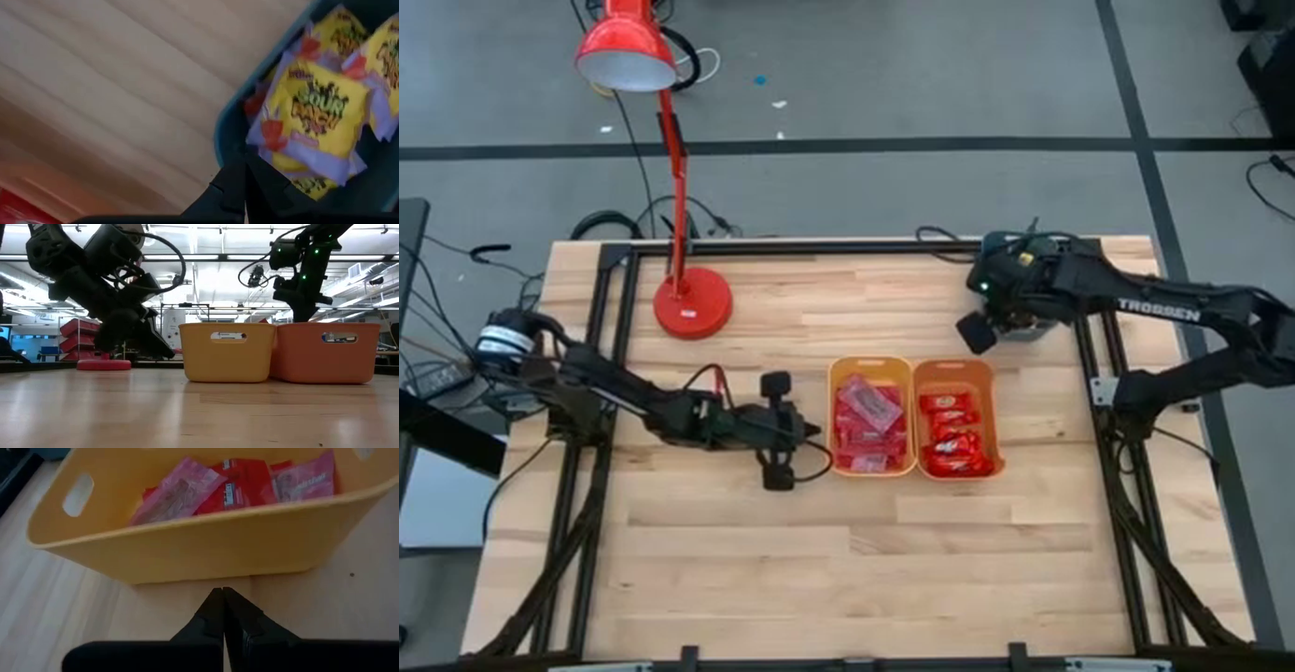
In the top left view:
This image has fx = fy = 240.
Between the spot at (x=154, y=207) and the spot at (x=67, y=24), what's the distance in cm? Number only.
17.9

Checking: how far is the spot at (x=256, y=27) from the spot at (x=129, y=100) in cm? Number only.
13.7

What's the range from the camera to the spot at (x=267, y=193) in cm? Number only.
6.6

